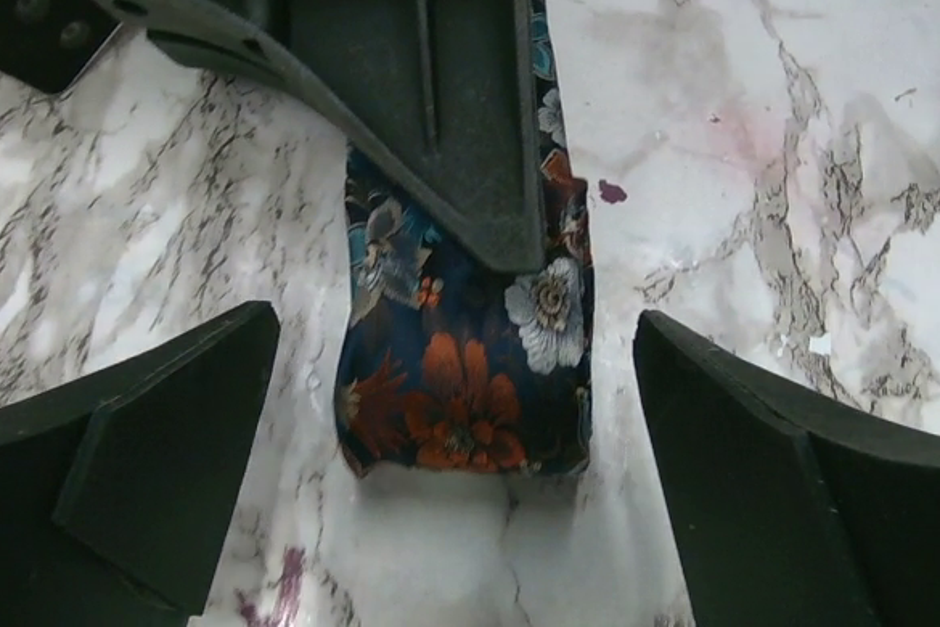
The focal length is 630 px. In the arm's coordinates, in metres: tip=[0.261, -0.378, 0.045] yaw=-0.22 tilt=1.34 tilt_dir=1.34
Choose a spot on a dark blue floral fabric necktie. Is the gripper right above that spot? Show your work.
Dark blue floral fabric necktie: at (465, 365)
Where the gripper would land: (448, 328)
Gap right in the image ≈ 0.004 m
Gap up in the image ≈ -0.013 m
Image right, in the arm's axes = (cos(yaw), sin(yaw)) = (cos(-0.22), sin(-0.22)) = (0.976, -0.218)
Image up, in the arm's axes = (-sin(yaw), cos(yaw)) = (0.218, 0.976)
Move = gap right * image right + gap up * image up = 0.004 * (0.976, -0.218) + (-0.013) * (0.218, 0.976) = (0.001, -0.014) m
New position = tip + move = (0.261, -0.378) + (0.001, -0.014) = (0.262, -0.392) m
Length of the move = sqrt(0.001^2 + (-0.014)^2) = 0.014 m
Lined up (within 0.02 m)? 0.014 < 0.02, so yes
